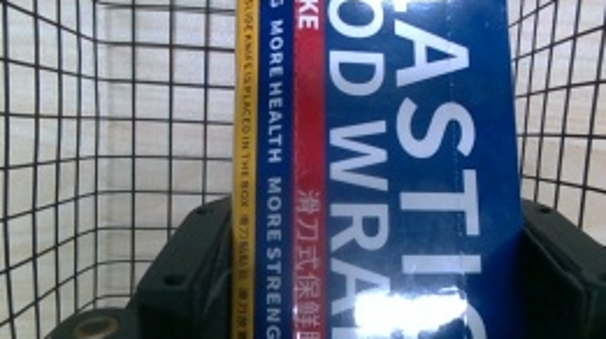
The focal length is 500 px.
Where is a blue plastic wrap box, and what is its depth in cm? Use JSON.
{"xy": [386, 203], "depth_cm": 7.1}
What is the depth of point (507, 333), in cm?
7.1
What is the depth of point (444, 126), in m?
0.074
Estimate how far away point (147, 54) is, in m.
0.174
